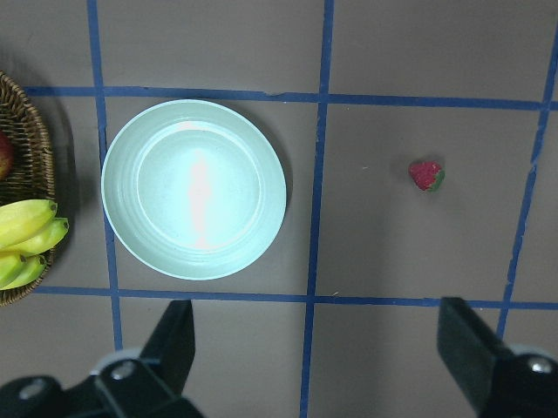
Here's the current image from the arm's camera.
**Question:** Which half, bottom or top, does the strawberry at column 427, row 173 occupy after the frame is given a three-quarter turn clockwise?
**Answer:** top

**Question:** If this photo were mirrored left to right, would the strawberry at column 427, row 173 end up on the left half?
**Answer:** yes

